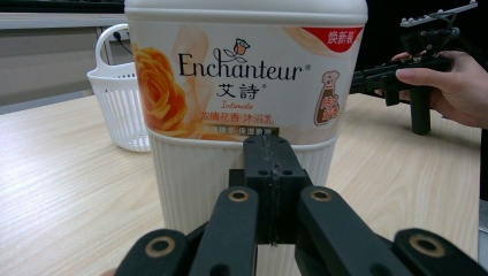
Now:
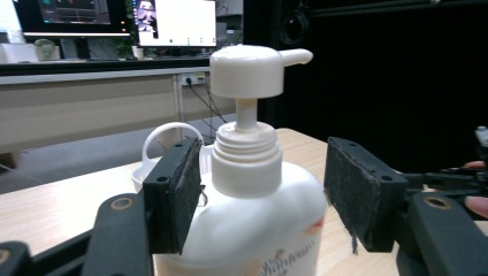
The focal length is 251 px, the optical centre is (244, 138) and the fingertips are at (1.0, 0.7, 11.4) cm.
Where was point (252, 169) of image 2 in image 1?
out of view
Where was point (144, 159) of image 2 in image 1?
[99, 65]
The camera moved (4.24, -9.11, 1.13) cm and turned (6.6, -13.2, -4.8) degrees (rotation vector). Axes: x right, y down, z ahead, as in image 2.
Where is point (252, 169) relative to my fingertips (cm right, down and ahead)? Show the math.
In image 1: out of view, so can't triangulate
Estimated depth ≈ 11.4 cm
Right of the camera = (x − centre x) × depth / focal length = (252 − 244) × 11.4 / 251 = 0.4 cm
Down from the camera = (y − centre y) × depth / focal length = (169 − 138) × 11.4 / 251 = 1.4 cm
From the fingertips = (right, down, depth) − fingertips = (0.4, 1.4, 11.4) − (1.0, 0.7, 11.4) = (-0.6, 0.7, 0.0) cm
Between the fingers? yes
